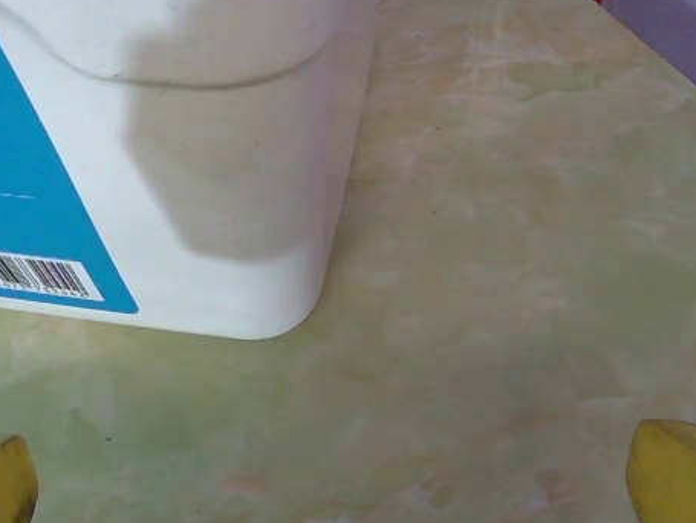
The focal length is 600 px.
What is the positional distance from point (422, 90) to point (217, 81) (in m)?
0.19

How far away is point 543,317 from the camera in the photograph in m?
0.19

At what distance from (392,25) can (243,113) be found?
0.23m

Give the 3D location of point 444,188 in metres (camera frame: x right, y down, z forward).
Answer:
(0.037, -0.028, 0.229)

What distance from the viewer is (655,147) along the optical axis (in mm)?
244

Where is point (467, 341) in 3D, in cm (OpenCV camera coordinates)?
(3.7, 2.5, 18.8)

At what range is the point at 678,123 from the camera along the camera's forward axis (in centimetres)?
25.4

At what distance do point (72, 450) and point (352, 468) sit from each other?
0.257 feet

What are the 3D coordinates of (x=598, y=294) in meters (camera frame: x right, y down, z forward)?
(0.082, 0.010, 0.199)

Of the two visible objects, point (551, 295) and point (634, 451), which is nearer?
point (634, 451)

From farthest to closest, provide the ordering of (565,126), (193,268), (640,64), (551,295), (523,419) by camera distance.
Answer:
(640,64)
(565,126)
(551,295)
(523,419)
(193,268)

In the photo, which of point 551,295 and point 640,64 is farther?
point 640,64

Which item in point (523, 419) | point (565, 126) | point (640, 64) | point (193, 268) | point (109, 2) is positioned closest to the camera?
point (109, 2)

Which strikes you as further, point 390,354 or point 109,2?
point 390,354

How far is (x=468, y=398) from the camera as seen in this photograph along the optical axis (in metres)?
0.18

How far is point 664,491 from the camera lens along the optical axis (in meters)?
0.09

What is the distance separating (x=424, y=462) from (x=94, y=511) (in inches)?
3.47

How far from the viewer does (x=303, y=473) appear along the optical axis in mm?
163

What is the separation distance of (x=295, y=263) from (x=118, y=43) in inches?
2.97

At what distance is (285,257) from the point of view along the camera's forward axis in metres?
0.15

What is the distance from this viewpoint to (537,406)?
0.574 feet

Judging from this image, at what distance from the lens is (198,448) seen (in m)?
0.17

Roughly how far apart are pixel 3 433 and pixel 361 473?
103 millimetres
